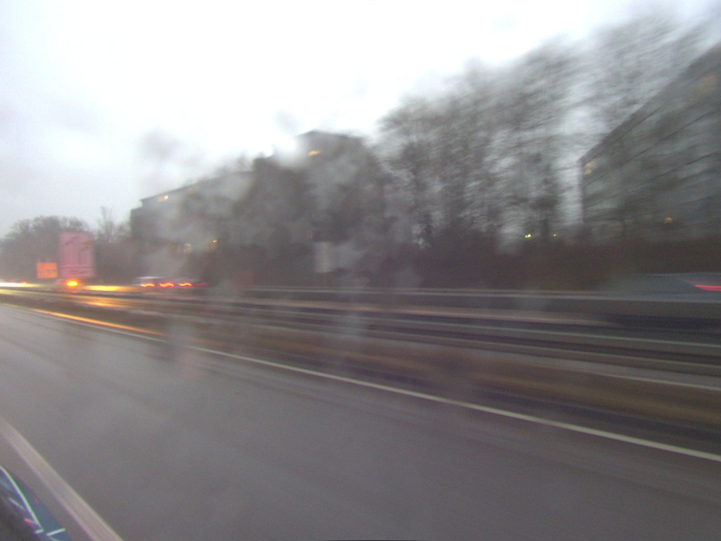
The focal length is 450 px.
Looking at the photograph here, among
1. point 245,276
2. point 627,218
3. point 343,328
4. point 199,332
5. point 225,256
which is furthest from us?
point 225,256

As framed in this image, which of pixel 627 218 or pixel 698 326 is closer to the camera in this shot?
pixel 698 326

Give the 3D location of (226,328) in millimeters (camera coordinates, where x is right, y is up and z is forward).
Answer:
(-3633, -1538, 12338)

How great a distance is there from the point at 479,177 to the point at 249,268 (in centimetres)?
2679

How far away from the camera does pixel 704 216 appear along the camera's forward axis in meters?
22.7

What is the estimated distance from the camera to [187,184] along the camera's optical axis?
53.8 m

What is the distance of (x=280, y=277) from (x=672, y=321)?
1620 inches

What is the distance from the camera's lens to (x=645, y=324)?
506 centimetres

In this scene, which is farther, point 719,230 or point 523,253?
point 523,253

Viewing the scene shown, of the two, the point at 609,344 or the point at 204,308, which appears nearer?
the point at 609,344

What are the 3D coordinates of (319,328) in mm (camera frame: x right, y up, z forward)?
(-750, -1038, 8294)

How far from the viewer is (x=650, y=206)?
25017 mm

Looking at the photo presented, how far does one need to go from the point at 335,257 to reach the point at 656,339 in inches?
1011

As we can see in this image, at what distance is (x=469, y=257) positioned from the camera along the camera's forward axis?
109 ft

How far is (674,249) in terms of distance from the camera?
22792 millimetres

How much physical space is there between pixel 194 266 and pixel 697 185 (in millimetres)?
51381

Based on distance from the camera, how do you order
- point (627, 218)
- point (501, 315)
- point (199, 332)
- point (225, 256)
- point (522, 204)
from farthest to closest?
point (225, 256)
point (522, 204)
point (627, 218)
point (199, 332)
point (501, 315)

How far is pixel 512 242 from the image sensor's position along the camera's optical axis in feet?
81.1

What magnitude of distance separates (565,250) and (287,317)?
20.9m

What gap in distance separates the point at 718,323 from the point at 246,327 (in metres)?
10.1

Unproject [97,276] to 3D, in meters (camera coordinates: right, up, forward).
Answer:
(-11.95, -0.27, 20.86)

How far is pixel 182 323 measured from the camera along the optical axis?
1383cm

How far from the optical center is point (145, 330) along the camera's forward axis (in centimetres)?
1270
